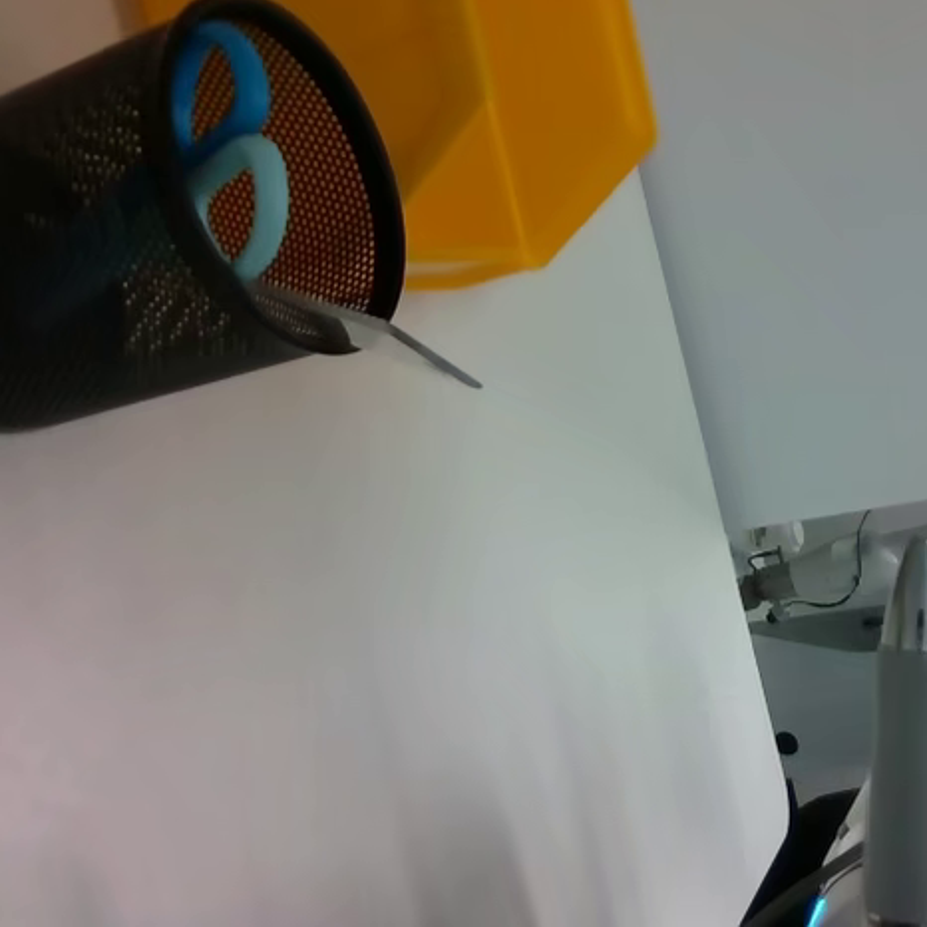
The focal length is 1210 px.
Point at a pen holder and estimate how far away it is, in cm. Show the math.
Location: (96, 271)
Edges: (122, 42), (205, 382)
Apparent size = √((205 - 122)² + (382 - 42)²) = 350 px
Physical size ≈ 7.7 cm
Depth = focal length × physical size / apparent size = 1210 × 7.7 / 350 = 26.6 cm
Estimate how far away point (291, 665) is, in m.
0.395
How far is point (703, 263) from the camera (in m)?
0.789
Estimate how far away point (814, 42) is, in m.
0.736
